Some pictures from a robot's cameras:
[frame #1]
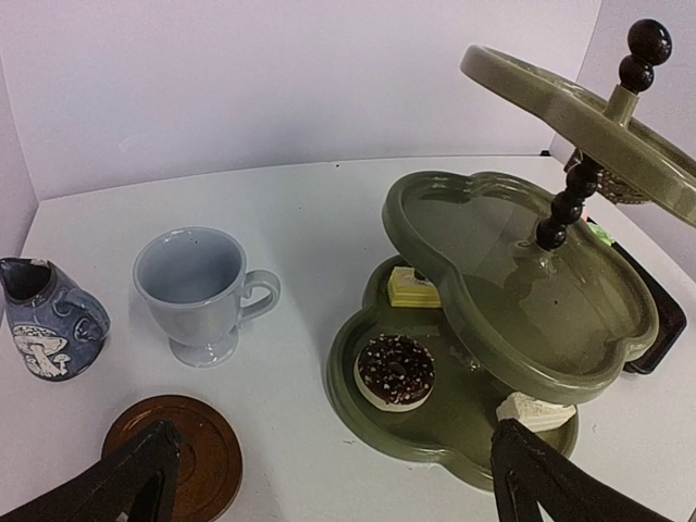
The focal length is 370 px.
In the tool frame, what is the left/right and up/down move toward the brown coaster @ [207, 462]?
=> Left by 9.5 cm, down by 14.8 cm
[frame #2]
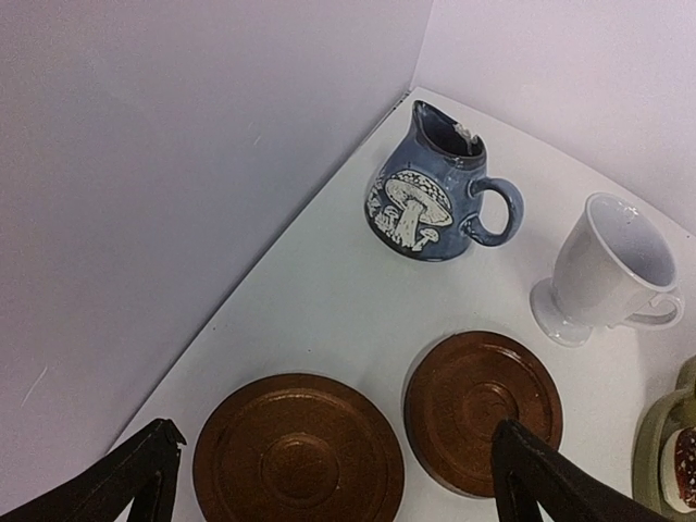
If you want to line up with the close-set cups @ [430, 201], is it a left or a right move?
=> Right
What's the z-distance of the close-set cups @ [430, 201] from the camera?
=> 24.8 cm
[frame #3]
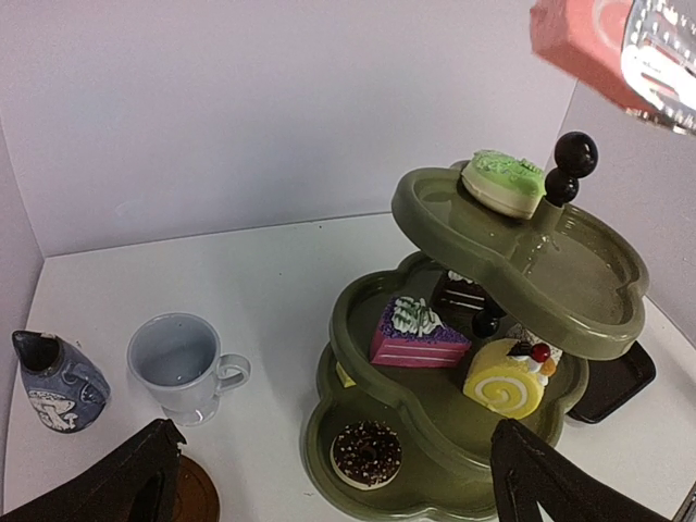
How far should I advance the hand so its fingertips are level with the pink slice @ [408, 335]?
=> 14.2 cm
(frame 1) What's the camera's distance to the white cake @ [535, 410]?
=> 26.7 cm
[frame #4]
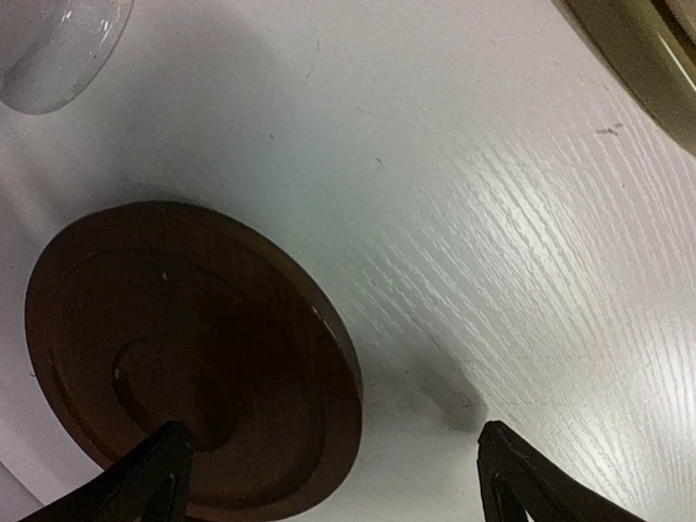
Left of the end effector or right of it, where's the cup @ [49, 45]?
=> Left
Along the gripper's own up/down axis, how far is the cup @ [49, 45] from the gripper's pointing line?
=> Up by 11.2 cm
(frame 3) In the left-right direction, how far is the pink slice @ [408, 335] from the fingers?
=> Right by 4.9 cm
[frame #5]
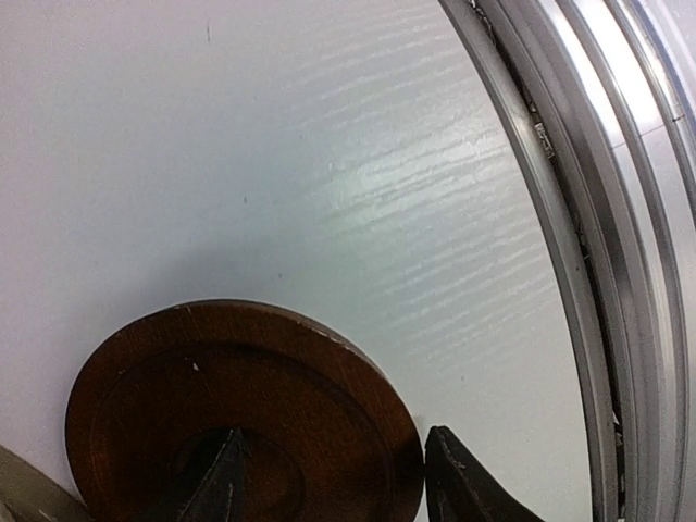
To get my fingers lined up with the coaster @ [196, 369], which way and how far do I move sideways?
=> Left by 3.5 cm
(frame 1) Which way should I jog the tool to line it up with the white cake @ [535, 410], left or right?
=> Right
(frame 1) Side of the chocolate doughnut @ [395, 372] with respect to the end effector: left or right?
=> Right
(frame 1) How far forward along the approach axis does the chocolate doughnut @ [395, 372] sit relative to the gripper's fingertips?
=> 15.8 cm
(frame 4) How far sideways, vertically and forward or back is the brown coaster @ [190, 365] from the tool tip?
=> Left by 3.9 cm, up by 2.2 cm, forward by 0.8 cm
